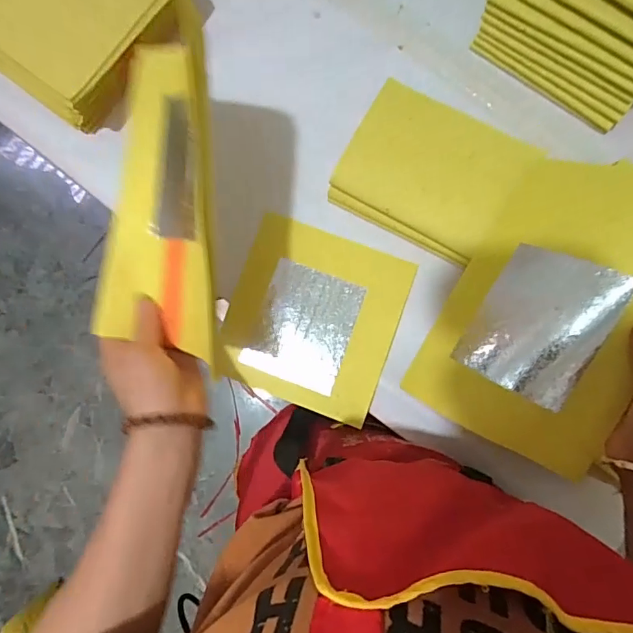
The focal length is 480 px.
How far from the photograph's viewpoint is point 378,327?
45.1 centimetres

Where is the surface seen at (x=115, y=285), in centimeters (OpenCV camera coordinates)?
(-15.9, -2.4, 37.8)

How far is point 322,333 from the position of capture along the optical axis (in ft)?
1.49

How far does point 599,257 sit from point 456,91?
227 millimetres

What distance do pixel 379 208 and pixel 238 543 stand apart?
0.29m

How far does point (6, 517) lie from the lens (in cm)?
133.7

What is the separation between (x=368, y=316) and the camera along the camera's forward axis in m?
0.45

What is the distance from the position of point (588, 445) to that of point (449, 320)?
5.22 inches

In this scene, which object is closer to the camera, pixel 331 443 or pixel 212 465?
pixel 331 443

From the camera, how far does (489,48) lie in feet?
1.52

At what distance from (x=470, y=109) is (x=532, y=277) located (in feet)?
0.69

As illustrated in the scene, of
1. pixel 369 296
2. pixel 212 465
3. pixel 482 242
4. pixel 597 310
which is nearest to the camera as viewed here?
pixel 597 310

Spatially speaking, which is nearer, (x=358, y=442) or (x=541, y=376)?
(x=541, y=376)

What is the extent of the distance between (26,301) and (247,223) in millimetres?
1179

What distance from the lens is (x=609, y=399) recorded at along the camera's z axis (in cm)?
34.2

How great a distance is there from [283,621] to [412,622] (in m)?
0.05

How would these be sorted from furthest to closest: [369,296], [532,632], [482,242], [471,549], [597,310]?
[369,296], [482,242], [597,310], [471,549], [532,632]

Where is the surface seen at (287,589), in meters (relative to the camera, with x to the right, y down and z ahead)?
(-0.012, 0.112, 0.197)

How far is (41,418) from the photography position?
1383 mm

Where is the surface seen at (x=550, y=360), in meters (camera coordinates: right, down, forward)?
(0.168, 0.032, 0.344)

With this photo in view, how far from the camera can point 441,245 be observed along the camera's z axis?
16.59 inches

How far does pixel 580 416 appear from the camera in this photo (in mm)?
346

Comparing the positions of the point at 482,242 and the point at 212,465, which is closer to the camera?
the point at 482,242
